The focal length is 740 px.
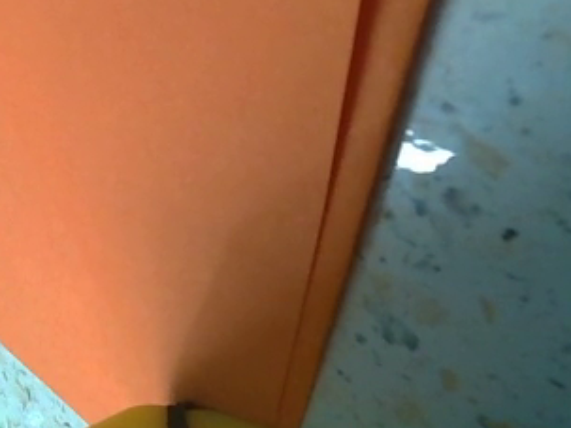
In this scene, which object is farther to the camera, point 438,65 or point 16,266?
point 16,266

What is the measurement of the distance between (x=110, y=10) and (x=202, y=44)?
0.043 ft

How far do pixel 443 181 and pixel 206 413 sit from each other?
0.04 m

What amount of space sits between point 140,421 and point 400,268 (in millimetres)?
37

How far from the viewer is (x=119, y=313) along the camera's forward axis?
0.09 metres

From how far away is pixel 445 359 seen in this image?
67mm

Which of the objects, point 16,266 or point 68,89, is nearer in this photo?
point 68,89

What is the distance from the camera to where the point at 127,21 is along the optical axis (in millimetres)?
74

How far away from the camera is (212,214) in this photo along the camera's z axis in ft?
0.25

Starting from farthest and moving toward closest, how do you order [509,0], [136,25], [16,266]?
[16,266], [136,25], [509,0]

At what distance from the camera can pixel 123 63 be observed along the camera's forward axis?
7.7cm

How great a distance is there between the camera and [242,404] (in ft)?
0.28

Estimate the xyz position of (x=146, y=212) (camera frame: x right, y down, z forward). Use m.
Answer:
(-0.016, 0.000, 0.083)

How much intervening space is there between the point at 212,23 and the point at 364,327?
0.104 feet

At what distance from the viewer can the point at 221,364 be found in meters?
0.08

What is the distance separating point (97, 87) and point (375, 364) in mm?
42

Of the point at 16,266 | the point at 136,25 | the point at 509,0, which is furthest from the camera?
the point at 16,266

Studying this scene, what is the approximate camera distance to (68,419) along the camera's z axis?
0.11m

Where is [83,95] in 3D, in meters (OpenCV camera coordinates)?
(-0.023, -0.014, 0.082)

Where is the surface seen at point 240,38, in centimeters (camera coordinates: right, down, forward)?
(-0.4, -1.6, 6.6)

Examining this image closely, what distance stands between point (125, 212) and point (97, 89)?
0.048ft

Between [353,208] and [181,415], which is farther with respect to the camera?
[181,415]

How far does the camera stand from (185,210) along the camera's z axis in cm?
7.9
